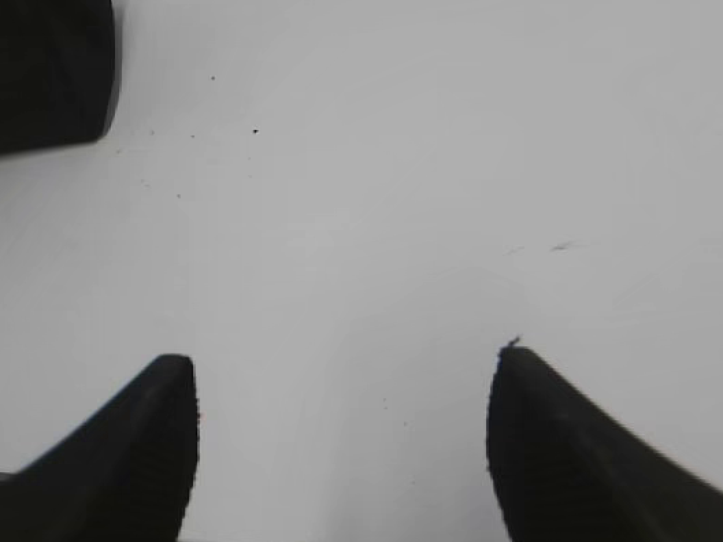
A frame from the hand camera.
<question>Tell me how far into the scene point (601, 66) sits, measured from the camera. Tell me briefly.</question>
<answer>47.0 cm from the camera.</answer>
<question>Please estimate how far point (210, 208) lies from point (601, 66). Tell me briefly.</question>
<answer>Roughly 28.6 cm in a straight line.</answer>
<question>Can you measure point (418, 184) to point (521, 305)? Answer in a sentence.</question>
<answer>That's roughly 10.5 cm.</answer>
<question>If you measured straight from point (288, 342) to point (130, 56) with a ruler, what would you get? Answer in a sentence.</question>
<answer>It comes to 28.1 cm.</answer>
